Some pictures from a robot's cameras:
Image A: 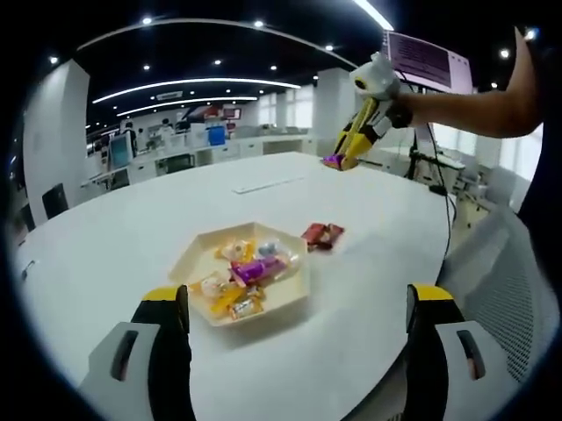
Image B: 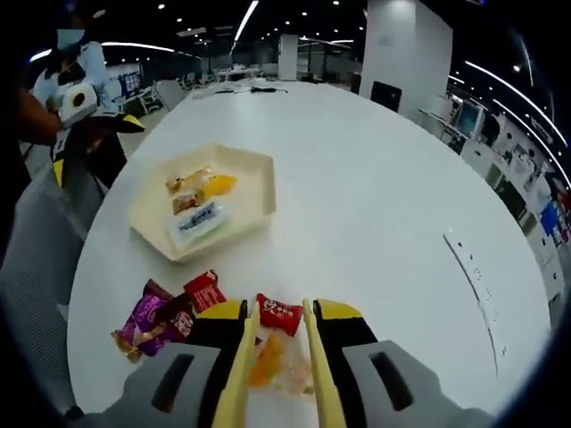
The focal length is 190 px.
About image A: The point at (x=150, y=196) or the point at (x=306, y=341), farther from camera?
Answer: point at (x=150, y=196)
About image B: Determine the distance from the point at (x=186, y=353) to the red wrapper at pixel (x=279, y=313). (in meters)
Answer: 0.11
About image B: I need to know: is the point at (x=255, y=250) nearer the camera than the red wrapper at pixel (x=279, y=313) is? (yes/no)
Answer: no
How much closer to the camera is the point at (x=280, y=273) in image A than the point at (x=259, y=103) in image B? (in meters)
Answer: 0.39
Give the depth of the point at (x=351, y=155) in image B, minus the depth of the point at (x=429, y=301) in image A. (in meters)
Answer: 0.29
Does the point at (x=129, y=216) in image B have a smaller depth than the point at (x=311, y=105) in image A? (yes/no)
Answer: yes
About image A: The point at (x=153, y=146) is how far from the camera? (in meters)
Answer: 3.84
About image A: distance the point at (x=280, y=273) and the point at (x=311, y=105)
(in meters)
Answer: 5.90
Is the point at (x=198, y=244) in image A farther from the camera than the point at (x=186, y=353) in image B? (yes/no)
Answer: yes
